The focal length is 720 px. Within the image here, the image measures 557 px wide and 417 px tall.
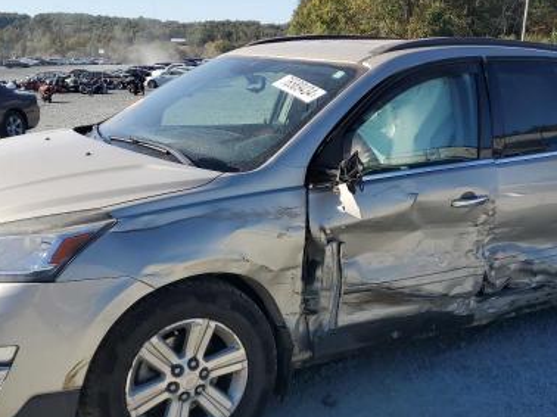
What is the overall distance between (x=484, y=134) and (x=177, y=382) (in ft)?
6.89

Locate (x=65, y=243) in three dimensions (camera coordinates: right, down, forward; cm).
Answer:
(-79, 13, 270)

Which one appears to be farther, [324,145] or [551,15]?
[551,15]

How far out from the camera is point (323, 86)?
142 inches

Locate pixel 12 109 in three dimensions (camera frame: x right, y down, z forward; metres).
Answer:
(-5.55, -2.04, 15.29)

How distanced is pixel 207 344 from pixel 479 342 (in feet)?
6.93

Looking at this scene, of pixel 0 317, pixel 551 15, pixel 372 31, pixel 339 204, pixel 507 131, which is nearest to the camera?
pixel 0 317

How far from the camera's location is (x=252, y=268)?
3092 millimetres

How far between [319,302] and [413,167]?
852 mm

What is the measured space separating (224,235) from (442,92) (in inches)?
60.3

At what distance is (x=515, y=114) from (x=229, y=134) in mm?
1611

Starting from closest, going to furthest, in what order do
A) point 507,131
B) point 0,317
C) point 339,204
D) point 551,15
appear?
1. point 0,317
2. point 339,204
3. point 507,131
4. point 551,15

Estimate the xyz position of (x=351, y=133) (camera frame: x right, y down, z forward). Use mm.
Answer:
(343, -350, 3439)

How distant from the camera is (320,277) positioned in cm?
331

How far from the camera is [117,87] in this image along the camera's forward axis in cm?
4044

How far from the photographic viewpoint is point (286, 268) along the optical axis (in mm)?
3202

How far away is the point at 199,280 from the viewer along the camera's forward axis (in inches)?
118

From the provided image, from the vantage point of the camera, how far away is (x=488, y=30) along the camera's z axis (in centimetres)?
6014

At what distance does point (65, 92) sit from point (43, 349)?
36734 mm

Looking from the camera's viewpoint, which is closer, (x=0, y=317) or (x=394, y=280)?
(x=0, y=317)

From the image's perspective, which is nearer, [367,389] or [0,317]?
[0,317]

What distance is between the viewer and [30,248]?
268cm

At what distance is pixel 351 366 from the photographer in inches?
160
